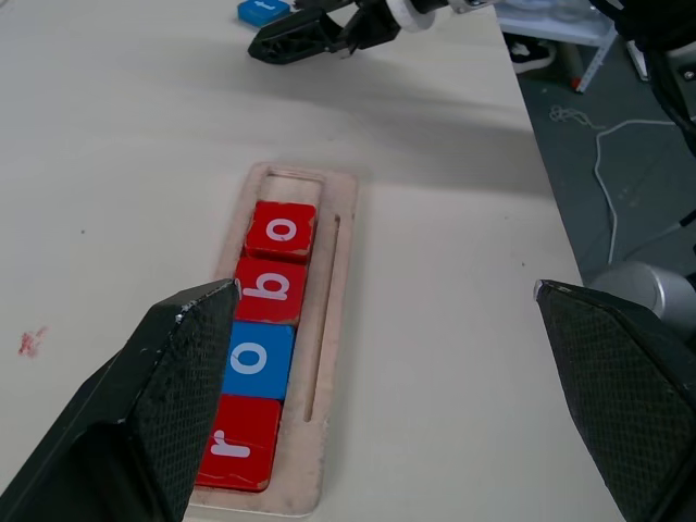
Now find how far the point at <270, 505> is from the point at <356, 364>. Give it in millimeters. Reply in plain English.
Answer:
63 mm
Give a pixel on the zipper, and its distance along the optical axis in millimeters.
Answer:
I can't tell, because I don't see any zipper.
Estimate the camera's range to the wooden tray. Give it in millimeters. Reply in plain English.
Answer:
181 mm, roughly.
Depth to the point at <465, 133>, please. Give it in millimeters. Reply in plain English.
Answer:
The point at <465, 133> sits about 278 mm away.
